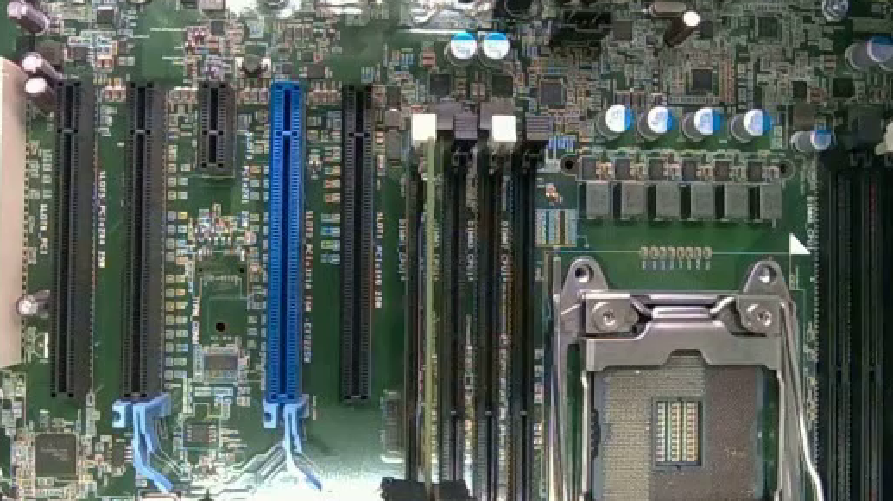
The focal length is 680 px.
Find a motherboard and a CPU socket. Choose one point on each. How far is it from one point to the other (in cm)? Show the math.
Motherboard: pixel (289, 230), depth ~ 19.6 cm
CPU socket: pixel (681, 469), depth ~ 20.1 cm
Offset across the image ~ 13.6 cm
Depth offset = 20.1 - 19.6 = 0.5 cm
Total distance = sqrt(offset across the image**2 + depth offset**2) = sqrt(13.6**2 + 0.5**2) = 13.6 cm
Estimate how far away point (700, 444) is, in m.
0.202
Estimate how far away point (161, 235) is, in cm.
20.0
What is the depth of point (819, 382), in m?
0.205
